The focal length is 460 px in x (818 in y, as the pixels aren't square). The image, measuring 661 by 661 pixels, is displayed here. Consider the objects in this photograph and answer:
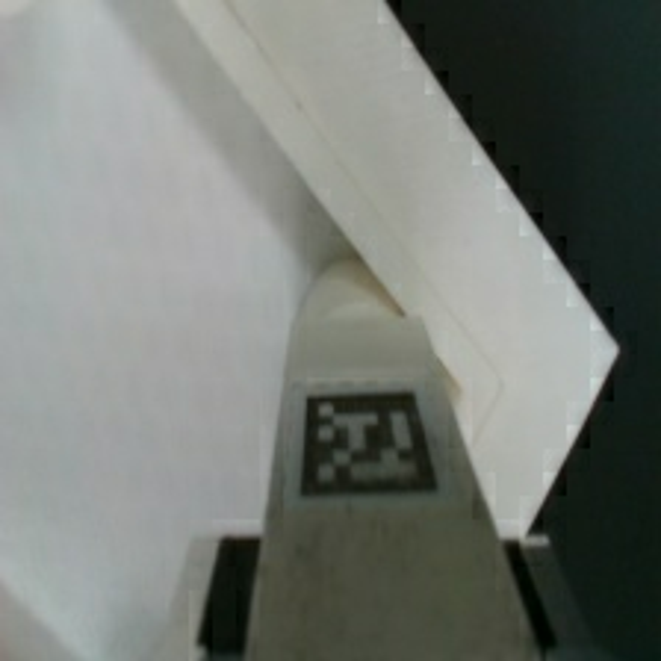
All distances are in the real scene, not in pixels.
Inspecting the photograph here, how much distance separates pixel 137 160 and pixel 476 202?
90 millimetres

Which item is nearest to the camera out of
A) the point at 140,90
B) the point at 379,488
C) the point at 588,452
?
the point at 379,488

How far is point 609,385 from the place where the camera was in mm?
144

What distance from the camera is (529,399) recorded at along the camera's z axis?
11.4 centimetres

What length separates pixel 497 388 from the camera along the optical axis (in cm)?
11.3

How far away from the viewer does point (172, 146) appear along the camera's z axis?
5.04 inches

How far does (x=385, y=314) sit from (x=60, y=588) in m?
0.12

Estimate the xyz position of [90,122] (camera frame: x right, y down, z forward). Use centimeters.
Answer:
(-6.6, -3.1, 12.7)

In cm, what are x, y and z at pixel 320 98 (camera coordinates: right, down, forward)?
(-0.3, -2.8, 10.1)

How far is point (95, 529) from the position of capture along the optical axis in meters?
0.15

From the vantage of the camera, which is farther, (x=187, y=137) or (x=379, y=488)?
(x=187, y=137)

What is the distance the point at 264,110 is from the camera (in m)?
0.10

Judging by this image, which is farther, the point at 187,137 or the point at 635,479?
the point at 635,479

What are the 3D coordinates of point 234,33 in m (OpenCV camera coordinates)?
(-0.021, -0.035, 0.099)

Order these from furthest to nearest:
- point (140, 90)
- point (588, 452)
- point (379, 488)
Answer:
point (588, 452), point (140, 90), point (379, 488)

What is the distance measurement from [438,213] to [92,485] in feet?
0.38

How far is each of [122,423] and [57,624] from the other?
0.159ft

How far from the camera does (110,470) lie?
5.70 inches

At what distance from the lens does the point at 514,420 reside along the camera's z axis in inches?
4.51

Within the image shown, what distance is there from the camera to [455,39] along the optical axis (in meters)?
0.13

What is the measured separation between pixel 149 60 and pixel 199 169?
0.02 metres

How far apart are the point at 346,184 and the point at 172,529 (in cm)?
8.8
